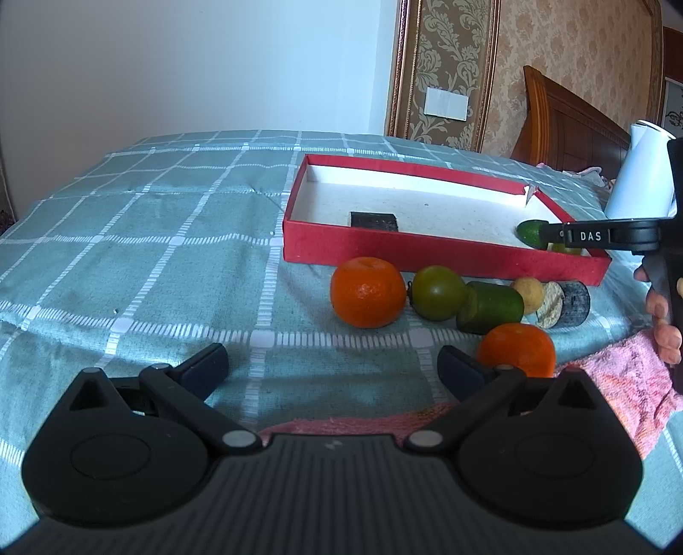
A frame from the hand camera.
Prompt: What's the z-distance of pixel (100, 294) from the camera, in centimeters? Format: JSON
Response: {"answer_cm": 18.2}

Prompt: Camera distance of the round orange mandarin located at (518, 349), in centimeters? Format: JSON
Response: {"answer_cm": 13.2}

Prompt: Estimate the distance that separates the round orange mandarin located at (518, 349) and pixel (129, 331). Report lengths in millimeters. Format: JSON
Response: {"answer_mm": 212}

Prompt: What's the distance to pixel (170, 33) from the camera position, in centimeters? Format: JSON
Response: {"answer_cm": 59.7}

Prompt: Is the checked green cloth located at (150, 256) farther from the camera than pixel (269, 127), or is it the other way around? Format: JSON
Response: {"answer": "pixel (269, 127)"}

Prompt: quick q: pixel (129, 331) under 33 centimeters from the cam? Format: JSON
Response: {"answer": true}

